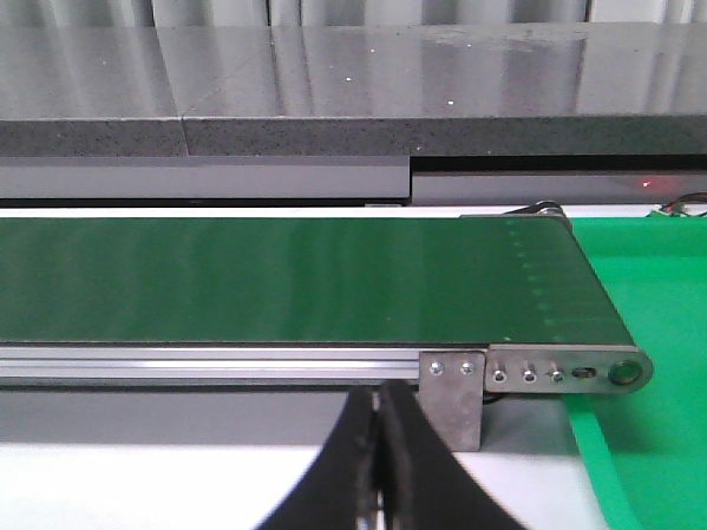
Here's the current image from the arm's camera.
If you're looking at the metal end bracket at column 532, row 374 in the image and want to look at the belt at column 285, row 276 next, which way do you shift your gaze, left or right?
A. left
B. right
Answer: A
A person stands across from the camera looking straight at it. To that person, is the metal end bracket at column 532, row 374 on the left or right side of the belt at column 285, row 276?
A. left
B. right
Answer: A
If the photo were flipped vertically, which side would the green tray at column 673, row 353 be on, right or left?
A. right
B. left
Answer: A
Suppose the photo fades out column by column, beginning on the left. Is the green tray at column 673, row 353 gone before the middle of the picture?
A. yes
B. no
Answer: B
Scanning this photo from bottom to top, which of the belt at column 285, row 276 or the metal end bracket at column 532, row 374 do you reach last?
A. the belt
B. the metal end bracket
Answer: A
